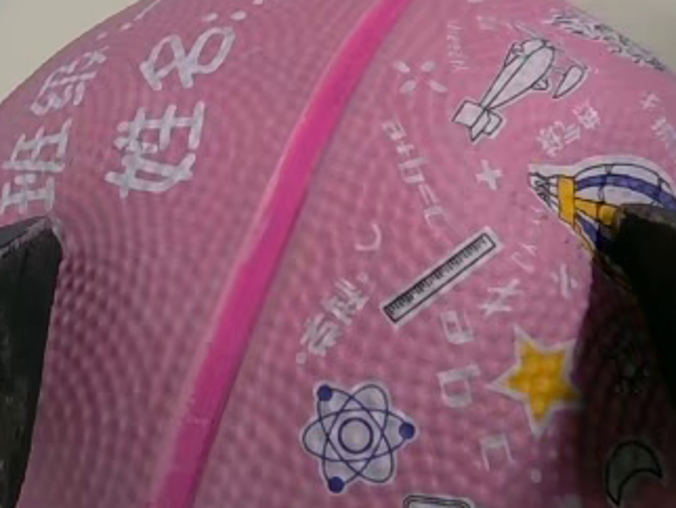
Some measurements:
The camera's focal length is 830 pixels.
Euclidean the point at column 494, row 500–the point at column 490, row 78 (millimetres): 47
the point at column 103, row 127 to the point at column 185, row 72 dist (millimetres): 13
the point at column 103, row 127 observed depth (millimetres): 104
the point at column 433, row 328 camera depth (millimetres): 86
depth to the point at column 53, row 127 (millimetres): 110
3D dist the point at column 433, row 328 to the point at column 555, row 324 (millimetres): 14
